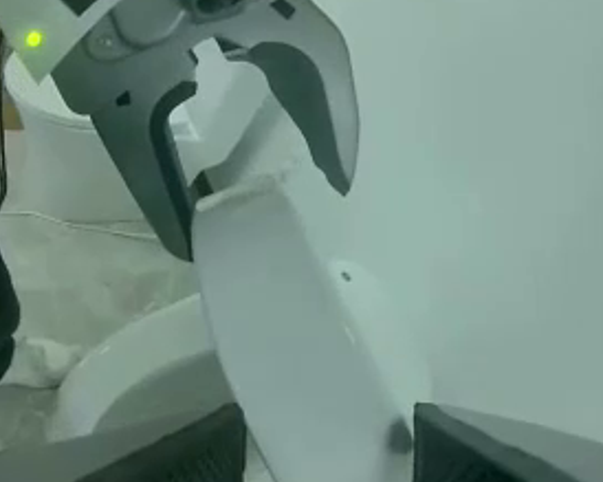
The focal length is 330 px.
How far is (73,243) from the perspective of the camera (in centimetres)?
86.9

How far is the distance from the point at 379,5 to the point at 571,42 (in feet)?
1.37

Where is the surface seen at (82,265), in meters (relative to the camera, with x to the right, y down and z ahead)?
(-0.612, 0.067, 0.853)

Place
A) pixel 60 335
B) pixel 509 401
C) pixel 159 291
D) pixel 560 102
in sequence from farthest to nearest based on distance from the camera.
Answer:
pixel 159 291, pixel 60 335, pixel 509 401, pixel 560 102

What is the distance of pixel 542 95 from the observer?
1.525 feet

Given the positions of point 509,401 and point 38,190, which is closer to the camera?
point 509,401

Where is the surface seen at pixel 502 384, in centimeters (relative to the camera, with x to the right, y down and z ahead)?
(40.1, 29.2, 56.9)

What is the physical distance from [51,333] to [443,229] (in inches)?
37.27

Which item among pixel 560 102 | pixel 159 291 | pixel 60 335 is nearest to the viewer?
pixel 560 102

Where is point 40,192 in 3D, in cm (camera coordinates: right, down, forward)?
(-74.5, -13.6, 82.9)

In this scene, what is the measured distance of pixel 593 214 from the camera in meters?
0.44

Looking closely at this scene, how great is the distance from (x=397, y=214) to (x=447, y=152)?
0.17 metres

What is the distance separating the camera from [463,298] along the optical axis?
0.62 metres

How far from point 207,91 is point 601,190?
2.841 feet

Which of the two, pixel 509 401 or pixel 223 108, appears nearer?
pixel 509 401

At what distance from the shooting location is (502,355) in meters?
0.57

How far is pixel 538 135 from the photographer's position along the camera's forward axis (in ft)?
1.58

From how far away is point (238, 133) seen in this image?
885 mm

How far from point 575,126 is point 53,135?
3.572 feet

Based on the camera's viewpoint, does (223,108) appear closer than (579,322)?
No

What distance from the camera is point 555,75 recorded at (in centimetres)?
44.3

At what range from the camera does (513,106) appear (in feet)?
1.65

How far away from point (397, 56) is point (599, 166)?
18.03 inches
